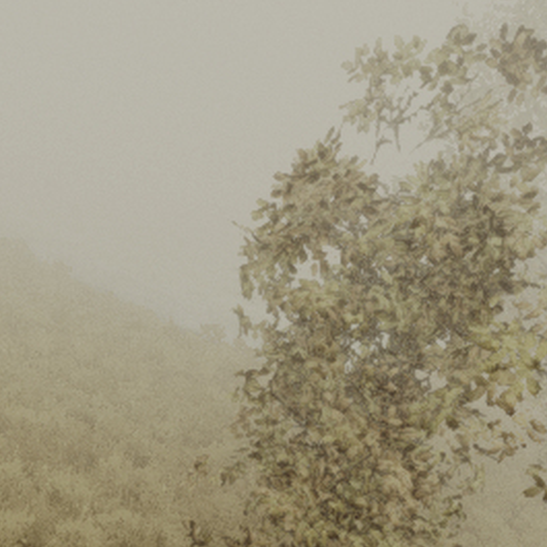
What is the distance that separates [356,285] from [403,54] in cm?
188

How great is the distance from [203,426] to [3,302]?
6559 millimetres

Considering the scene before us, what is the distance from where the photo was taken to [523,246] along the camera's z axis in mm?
5039

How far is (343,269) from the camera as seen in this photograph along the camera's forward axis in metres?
6.40

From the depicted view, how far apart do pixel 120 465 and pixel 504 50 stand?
6.37m

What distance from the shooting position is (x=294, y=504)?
6305 millimetres

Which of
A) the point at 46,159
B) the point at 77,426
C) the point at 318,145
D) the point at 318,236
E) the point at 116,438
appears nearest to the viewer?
the point at 318,145

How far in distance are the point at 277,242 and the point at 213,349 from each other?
33.9 ft

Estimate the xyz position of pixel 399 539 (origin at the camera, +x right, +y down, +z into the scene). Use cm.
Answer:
(117, 253, 630)

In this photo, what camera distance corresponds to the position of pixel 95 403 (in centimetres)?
1076

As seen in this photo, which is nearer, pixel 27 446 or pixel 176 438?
pixel 27 446

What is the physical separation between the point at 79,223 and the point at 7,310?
63.0ft

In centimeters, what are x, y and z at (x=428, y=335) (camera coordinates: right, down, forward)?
(129, 58, 612)

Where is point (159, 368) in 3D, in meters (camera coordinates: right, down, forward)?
(-2.39, 1.99, 13.58)

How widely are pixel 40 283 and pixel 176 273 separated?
1079cm

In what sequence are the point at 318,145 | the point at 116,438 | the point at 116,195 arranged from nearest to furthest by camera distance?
the point at 318,145, the point at 116,438, the point at 116,195

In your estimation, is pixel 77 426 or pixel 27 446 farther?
pixel 77 426

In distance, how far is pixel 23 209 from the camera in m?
31.5

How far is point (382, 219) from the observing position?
6.44m

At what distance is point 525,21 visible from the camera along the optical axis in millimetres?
17238

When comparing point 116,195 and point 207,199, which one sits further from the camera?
point 207,199
